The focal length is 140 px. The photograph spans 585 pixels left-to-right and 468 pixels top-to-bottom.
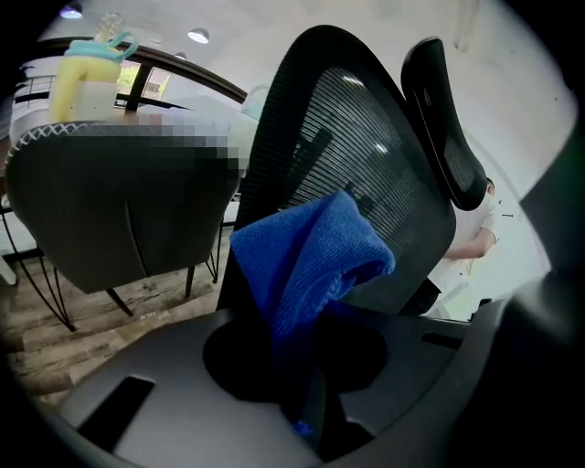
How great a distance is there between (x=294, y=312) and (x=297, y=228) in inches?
2.01

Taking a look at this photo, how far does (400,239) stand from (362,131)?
207 mm

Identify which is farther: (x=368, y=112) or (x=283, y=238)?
(x=368, y=112)

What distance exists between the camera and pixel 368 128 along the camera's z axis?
12.0 centimetres

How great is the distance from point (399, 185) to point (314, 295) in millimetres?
203

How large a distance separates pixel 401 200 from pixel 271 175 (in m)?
0.21

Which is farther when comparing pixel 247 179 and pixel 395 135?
pixel 395 135

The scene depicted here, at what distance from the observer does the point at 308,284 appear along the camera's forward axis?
0.242ft

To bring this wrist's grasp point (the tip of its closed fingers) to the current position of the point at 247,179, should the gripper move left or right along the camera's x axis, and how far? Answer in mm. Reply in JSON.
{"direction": "left", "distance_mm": 42}

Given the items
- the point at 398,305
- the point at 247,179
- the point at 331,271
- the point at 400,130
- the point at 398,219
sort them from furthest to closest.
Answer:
the point at 398,305
the point at 398,219
the point at 400,130
the point at 247,179
the point at 331,271

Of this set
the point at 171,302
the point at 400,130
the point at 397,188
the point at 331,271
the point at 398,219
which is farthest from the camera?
the point at 171,302

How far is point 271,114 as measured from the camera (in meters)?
0.09

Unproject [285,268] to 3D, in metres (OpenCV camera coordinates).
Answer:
(-0.003, 0.022, 0.083)

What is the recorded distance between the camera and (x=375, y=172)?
147 millimetres

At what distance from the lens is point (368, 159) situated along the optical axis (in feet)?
0.45

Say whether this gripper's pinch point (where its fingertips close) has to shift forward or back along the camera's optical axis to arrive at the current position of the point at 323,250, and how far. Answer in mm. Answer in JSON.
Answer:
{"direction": "back", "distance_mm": 31}

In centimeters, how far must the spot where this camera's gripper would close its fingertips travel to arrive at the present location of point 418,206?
26.4

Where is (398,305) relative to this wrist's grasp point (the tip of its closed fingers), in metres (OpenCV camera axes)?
(0.280, 0.146, 0.181)

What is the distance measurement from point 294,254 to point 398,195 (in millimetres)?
197

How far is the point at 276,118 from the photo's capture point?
0.09m

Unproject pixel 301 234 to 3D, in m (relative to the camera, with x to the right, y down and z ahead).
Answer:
(0.006, 0.002, 0.089)

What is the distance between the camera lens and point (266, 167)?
0.10 meters

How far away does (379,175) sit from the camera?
0.15 meters

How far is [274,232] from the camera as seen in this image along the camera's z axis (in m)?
0.09

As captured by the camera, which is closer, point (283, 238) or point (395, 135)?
point (283, 238)

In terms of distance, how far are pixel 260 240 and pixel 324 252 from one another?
1.58 inches

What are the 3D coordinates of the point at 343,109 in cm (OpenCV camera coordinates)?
(5.1, -12.1, 10.5)
